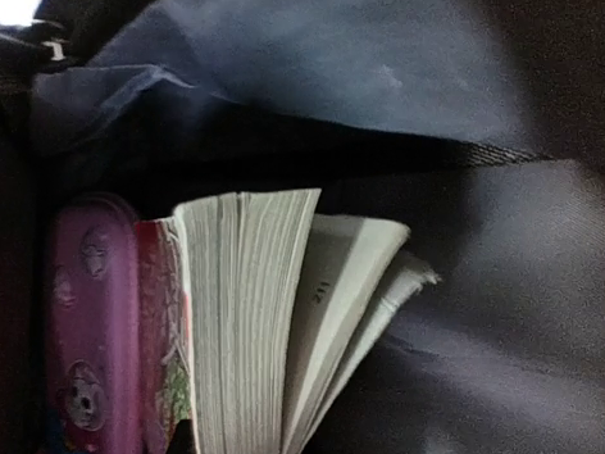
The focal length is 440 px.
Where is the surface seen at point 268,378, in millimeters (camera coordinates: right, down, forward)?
(-6, 27, 75)

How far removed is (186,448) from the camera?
81mm

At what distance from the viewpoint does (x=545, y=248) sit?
0.104 m

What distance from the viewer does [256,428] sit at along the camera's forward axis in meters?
0.075

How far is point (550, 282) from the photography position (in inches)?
4.04

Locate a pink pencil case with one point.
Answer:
[95,355]

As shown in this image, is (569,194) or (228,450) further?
(569,194)

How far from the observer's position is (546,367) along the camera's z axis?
102mm

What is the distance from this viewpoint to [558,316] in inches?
3.95

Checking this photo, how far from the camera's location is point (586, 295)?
0.313 ft

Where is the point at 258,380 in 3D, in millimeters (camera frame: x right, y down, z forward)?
(-7, 27, 74)

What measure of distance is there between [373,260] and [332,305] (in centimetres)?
1.2

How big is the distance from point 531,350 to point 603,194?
4.4 centimetres

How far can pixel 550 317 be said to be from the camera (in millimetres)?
102

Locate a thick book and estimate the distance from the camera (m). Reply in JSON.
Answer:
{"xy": [248, 343], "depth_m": 0.074}

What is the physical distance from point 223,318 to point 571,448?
9.8 cm
